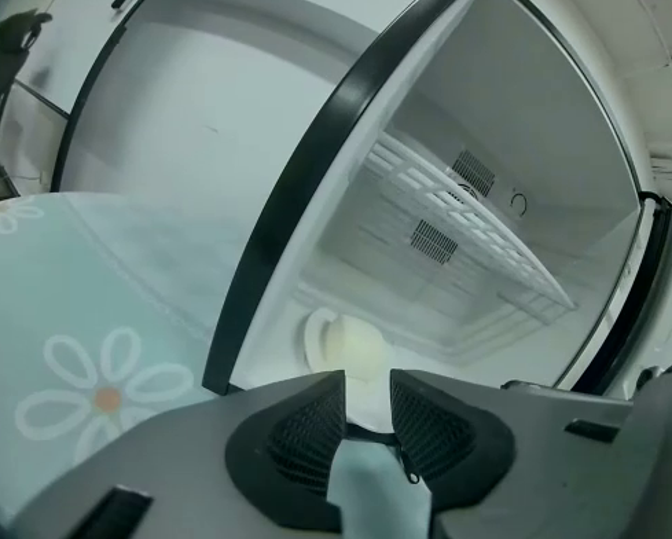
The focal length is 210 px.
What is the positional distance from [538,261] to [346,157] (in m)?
0.216

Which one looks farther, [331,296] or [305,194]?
[331,296]

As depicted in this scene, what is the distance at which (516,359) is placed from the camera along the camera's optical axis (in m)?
0.238

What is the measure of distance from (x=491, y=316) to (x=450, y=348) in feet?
0.348

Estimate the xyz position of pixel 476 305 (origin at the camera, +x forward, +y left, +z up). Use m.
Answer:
(0.347, -0.272, -0.074)

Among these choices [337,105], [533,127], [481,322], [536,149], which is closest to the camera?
[337,105]

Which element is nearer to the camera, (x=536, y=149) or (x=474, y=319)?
(x=536, y=149)

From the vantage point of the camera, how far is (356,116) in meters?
0.095

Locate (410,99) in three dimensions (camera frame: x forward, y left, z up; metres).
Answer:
(0.250, -0.105, 0.263)

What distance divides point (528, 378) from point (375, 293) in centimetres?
27.9

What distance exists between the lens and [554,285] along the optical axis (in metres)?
0.163

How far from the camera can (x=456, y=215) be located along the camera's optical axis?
0.186m

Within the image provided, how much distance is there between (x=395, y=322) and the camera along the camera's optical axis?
1.171 ft

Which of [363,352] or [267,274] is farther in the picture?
[363,352]

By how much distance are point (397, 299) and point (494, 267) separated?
0.655 ft

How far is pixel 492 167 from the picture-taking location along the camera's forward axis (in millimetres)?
276

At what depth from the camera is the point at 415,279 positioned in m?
0.338

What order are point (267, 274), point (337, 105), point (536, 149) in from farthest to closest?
1. point (536, 149)
2. point (267, 274)
3. point (337, 105)

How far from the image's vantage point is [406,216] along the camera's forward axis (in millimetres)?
308

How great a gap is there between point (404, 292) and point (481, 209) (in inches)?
8.70

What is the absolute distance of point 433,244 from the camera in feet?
1.052

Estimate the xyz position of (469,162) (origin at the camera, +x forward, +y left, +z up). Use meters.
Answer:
(0.277, -0.217, 0.181)

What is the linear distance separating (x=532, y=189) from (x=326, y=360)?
44.8cm
